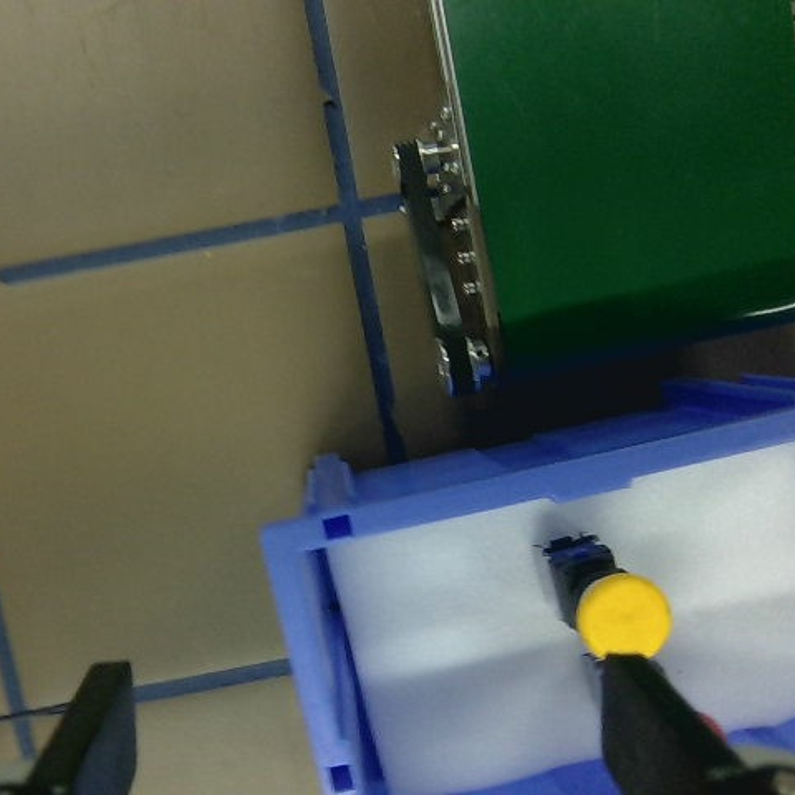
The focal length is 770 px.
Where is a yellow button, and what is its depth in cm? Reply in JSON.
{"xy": [625, 613], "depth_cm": 34.8}
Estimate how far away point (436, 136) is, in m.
0.371
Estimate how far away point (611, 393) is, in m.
0.415
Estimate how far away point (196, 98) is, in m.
0.407
